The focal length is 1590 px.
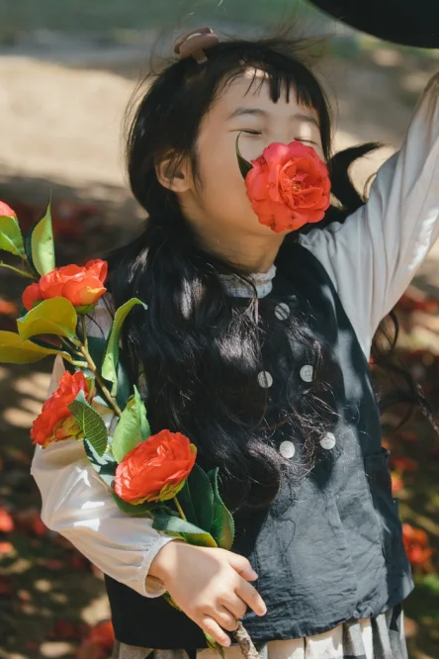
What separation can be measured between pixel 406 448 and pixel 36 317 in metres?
3.59

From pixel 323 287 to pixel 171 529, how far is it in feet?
1.73

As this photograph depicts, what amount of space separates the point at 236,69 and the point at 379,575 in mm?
789

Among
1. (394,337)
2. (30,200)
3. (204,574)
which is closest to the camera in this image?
(204,574)

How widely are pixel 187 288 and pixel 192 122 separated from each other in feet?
0.83

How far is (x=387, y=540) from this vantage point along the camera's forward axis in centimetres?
244

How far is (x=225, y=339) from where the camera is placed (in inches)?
92.0

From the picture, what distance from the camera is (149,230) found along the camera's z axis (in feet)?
8.14

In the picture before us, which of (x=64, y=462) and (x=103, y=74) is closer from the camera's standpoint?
(x=64, y=462)

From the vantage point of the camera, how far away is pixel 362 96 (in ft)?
40.5

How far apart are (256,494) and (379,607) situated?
0.26m

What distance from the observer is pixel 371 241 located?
2565 mm

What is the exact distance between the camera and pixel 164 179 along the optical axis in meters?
2.45

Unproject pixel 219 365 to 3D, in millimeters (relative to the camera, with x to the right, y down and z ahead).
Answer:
(1, 53, 2326)

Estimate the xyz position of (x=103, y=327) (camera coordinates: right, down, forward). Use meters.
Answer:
(-0.17, 0.00, 2.33)

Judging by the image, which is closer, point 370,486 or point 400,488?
point 370,486

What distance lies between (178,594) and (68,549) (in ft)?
8.22

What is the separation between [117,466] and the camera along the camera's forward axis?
86.0 inches

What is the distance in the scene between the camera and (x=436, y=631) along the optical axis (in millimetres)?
4635

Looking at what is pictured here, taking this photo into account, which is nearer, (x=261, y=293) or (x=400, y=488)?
(x=261, y=293)

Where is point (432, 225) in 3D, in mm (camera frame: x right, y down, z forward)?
(345, -169, 2571)

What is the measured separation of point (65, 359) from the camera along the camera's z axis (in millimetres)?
2260

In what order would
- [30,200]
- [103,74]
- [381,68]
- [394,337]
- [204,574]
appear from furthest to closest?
[381,68], [103,74], [30,200], [394,337], [204,574]
